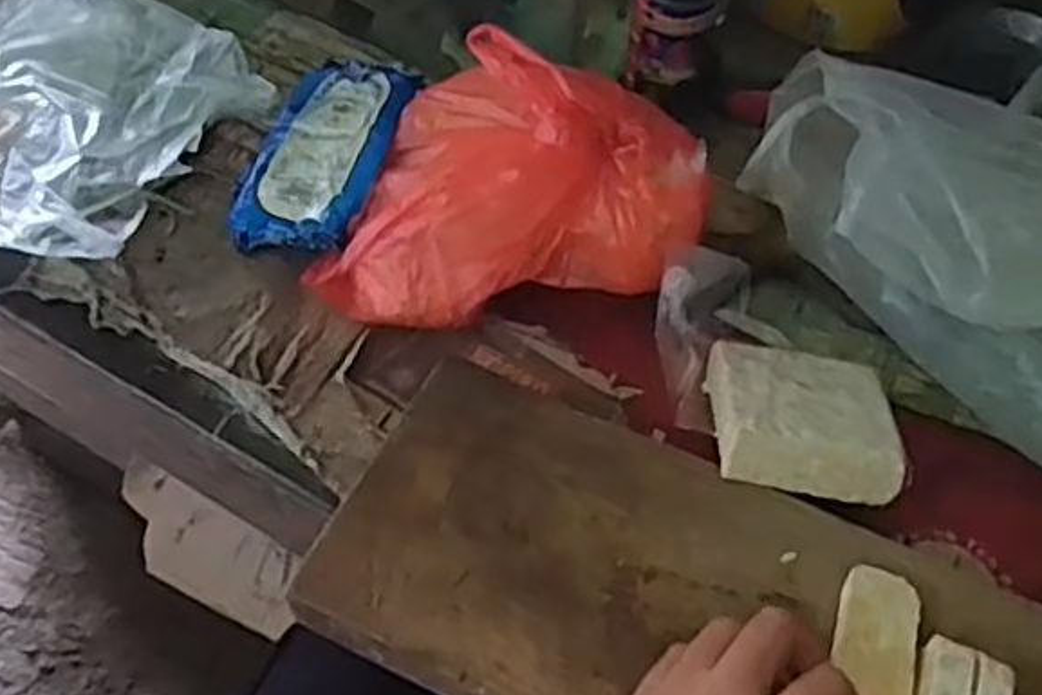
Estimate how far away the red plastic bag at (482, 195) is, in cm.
57.5
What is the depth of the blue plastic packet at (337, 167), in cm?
64.3
